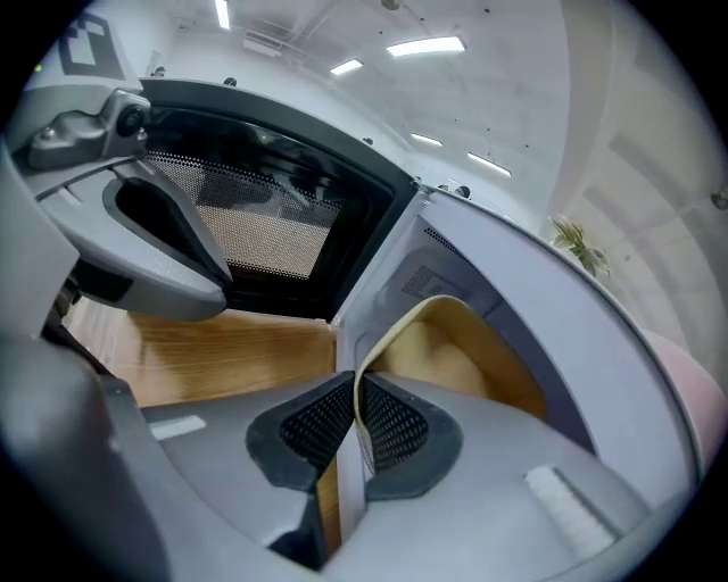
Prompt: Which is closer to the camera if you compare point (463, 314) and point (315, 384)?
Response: Closer: point (315, 384)

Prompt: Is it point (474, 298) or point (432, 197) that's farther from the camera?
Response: The farther one is point (474, 298).

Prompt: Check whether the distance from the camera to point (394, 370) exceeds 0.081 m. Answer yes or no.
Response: Yes

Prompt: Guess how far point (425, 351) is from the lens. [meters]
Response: The camera is 0.140 m from point (425, 351).

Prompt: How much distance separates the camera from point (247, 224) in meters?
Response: 0.151 m.

